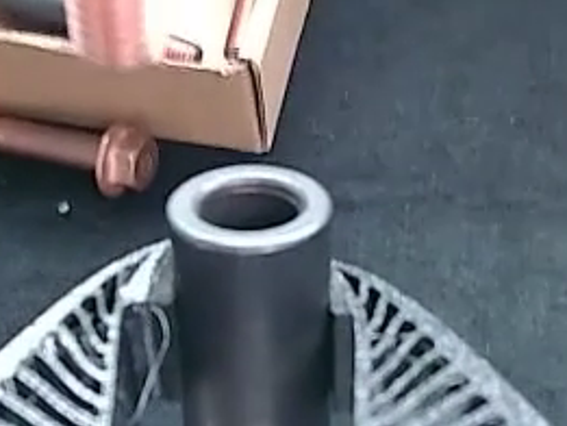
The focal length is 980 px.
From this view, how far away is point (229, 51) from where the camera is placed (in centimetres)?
27.6

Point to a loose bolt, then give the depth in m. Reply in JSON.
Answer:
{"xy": [24, 138], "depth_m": 0.267}

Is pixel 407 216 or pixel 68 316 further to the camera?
pixel 407 216

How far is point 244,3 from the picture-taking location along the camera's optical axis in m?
0.28

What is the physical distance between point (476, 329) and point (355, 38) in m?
0.10

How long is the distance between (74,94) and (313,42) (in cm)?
7.3

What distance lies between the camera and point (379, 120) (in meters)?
0.27

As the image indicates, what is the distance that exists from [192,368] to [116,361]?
0.60 inches

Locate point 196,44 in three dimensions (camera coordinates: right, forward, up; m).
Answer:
(-0.025, 0.282, 0.049)

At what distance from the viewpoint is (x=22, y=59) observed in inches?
9.80

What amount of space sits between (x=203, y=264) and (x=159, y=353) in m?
0.01

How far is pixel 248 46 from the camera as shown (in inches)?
9.22

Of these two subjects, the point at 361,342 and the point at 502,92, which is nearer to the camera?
the point at 361,342

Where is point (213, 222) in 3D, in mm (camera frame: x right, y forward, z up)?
(-9, 127, -1)

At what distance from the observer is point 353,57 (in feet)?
0.92

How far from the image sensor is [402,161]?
262 millimetres

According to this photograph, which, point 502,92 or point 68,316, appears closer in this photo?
point 68,316

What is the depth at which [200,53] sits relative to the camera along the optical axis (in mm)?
281

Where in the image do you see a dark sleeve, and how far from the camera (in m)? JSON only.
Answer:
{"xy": [246, 322], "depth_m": 0.117}
